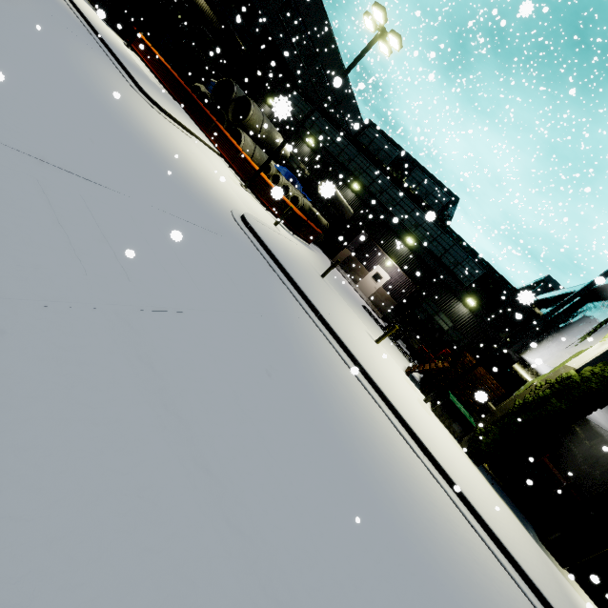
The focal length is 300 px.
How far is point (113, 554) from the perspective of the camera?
6.92 ft

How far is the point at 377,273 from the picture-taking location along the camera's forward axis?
988 inches

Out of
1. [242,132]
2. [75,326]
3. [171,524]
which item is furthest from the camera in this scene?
[242,132]

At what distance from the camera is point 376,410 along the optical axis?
8321mm

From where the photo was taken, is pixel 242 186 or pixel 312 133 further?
pixel 312 133

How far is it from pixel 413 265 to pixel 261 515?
69.8 feet

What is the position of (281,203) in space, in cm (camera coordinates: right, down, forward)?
(-126, -571, 1729)

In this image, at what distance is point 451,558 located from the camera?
5.68 metres

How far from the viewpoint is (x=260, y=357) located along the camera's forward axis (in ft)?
18.1

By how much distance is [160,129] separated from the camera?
39.9 ft

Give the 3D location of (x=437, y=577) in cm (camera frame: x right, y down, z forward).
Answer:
(216, 441, 491)

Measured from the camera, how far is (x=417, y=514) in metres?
5.92

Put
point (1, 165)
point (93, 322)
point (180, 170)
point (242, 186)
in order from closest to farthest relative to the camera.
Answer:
point (93, 322)
point (1, 165)
point (180, 170)
point (242, 186)

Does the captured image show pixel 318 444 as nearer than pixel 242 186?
Yes

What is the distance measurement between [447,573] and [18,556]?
6233mm

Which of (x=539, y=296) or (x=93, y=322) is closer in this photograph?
(x=93, y=322)

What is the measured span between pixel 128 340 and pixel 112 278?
1.05 m

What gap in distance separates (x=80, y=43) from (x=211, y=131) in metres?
7.30

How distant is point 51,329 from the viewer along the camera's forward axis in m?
2.90

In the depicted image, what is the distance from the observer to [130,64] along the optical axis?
16.0 metres

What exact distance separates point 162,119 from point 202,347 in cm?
1382

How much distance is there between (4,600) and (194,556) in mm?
1198

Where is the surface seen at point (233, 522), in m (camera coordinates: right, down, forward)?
(-0.67, 2.10, 2.94)
